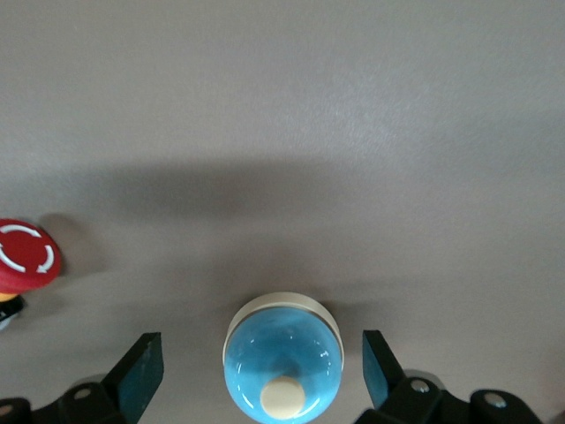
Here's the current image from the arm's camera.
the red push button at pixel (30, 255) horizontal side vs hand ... left
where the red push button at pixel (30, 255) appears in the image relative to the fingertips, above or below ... above
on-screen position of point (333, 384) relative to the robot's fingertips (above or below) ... below
